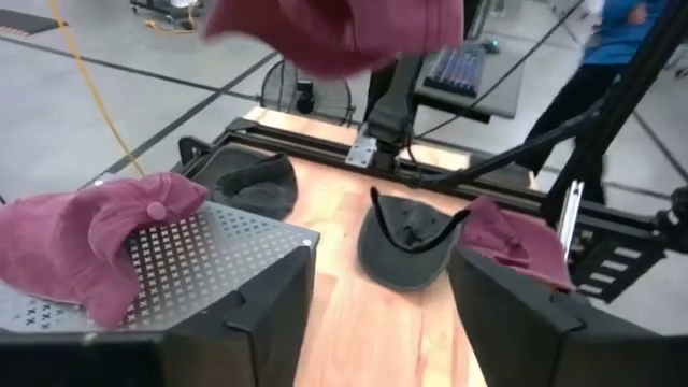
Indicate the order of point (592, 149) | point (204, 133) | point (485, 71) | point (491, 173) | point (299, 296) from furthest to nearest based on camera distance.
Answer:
1. point (204, 133)
2. point (485, 71)
3. point (491, 173)
4. point (592, 149)
5. point (299, 296)

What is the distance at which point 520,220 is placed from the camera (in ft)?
2.18

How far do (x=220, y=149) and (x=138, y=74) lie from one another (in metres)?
2.74

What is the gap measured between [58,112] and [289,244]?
2731 mm

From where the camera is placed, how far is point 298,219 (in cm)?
65.5

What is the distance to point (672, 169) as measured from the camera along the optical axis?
2.61 m

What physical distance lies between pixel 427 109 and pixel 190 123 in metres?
1.93

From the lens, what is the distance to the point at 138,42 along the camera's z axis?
11.091 feet

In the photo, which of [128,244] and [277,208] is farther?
[277,208]

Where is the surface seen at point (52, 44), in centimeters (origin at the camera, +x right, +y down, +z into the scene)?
(-264.0, -136.6, 308.5)

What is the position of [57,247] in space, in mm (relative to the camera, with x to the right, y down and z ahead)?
(-281, 49, 334)

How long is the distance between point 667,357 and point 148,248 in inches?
17.53

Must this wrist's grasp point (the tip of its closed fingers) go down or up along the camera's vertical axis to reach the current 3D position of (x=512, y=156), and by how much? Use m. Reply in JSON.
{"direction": "up", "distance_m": 0.100}

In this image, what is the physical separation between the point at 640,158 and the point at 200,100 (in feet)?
11.30

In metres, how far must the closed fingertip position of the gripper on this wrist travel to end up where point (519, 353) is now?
0.05

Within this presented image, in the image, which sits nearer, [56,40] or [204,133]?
[204,133]

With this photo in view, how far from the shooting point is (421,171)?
80.4 cm

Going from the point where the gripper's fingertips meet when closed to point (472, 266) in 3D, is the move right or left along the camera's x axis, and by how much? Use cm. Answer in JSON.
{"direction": "right", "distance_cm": 2.2}

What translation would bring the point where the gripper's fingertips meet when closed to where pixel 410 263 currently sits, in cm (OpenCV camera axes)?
(9.7, 9.4, 47.9)

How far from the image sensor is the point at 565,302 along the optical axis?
0.07 metres

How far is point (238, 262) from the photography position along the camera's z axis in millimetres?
395

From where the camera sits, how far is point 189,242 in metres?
0.41

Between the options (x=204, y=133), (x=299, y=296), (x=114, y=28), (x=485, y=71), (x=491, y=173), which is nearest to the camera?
(x=299, y=296)

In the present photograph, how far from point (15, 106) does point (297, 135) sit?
258.7cm

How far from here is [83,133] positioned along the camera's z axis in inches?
85.50

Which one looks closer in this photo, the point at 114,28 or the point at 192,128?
the point at 192,128

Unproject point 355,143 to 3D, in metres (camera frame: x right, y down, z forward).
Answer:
(0.020, -0.129, 0.838)
